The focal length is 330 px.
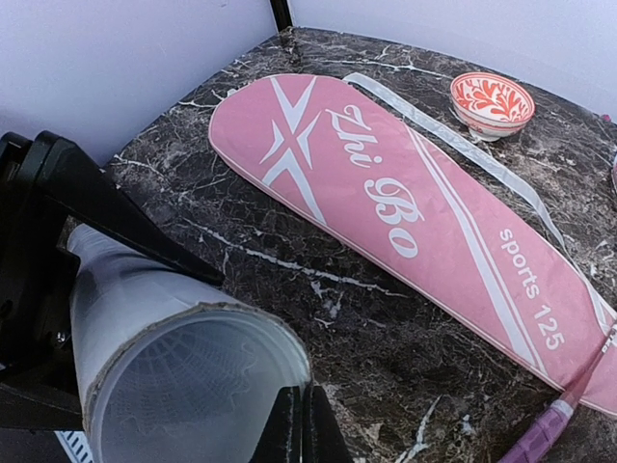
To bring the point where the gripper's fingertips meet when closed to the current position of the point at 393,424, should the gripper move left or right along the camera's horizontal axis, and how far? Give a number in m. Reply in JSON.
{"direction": "right", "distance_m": 0.077}

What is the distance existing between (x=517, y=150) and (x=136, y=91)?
648 millimetres

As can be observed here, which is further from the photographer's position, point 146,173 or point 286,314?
point 146,173

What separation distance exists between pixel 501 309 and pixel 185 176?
0.42 metres

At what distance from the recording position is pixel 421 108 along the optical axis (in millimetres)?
437

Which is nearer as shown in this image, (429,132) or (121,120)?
(429,132)

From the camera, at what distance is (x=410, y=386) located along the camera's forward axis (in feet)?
0.81

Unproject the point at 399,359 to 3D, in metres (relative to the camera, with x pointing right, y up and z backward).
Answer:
(0.086, -0.109, -0.263)

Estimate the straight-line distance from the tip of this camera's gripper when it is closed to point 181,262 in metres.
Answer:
0.06

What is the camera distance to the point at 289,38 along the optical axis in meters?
0.66

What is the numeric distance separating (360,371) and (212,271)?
0.647ft

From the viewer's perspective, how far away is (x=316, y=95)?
1.534 feet

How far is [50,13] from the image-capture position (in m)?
0.34

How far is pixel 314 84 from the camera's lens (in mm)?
479

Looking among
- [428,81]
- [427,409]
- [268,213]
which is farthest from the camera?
[428,81]

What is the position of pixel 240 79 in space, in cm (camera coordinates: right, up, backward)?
(-11.3, 29.1, -57.8)

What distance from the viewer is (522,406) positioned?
0.21 metres

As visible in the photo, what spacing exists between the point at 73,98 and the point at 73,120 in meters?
0.04

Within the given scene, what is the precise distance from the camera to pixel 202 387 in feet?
0.33

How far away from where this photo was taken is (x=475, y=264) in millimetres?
285

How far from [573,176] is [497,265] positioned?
20.0cm

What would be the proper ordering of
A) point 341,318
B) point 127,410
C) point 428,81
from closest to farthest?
1. point 127,410
2. point 341,318
3. point 428,81

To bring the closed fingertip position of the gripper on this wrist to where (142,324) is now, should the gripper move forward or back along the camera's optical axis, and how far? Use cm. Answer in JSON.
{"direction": "back", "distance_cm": 2.5}

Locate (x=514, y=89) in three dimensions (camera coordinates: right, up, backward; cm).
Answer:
(29.1, 19.4, -35.4)

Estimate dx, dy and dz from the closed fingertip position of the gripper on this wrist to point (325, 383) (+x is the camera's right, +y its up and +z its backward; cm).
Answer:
(2.2, -7.8, -17.1)

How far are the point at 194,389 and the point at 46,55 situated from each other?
580mm

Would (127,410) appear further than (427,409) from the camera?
No
